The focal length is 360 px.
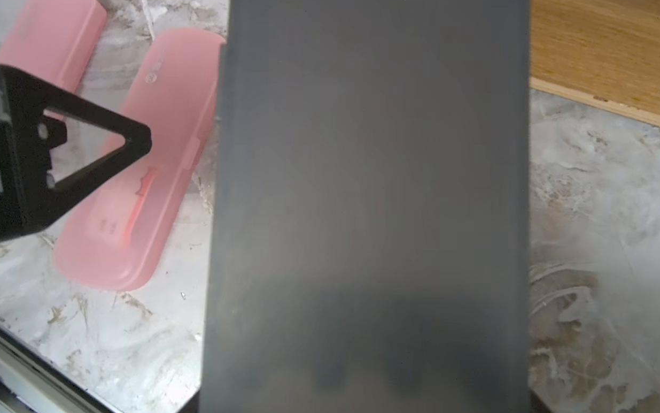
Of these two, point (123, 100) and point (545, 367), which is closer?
point (545, 367)

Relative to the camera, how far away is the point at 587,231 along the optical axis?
0.809 ft

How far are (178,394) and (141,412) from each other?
27mm

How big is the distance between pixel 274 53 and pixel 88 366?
29.5 cm

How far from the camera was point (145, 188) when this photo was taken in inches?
11.62

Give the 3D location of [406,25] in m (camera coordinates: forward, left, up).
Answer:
(0.073, -0.016, 0.035)

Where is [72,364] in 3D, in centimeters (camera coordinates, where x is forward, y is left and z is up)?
(28.5, 18.4, -10.6)

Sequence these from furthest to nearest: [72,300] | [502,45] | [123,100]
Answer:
1. [123,100]
2. [72,300]
3. [502,45]

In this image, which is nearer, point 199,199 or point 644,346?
point 644,346

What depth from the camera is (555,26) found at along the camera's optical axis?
0.272m

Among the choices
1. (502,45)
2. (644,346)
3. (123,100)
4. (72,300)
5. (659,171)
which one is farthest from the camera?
(123,100)

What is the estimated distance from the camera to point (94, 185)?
0.645 feet

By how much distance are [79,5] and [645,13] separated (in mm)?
506

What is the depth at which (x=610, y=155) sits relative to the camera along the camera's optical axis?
10.16 inches

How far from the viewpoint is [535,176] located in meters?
0.264

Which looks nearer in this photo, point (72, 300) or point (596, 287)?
point (596, 287)

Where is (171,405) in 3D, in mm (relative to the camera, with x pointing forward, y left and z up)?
(265, 107, -127)

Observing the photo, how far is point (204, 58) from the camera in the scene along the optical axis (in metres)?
0.323

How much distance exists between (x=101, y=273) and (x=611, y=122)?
1.327 feet

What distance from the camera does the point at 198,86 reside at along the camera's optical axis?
1.034ft

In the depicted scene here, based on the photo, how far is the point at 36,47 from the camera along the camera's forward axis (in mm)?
354

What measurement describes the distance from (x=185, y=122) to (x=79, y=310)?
0.155 metres

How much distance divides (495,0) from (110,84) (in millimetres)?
377
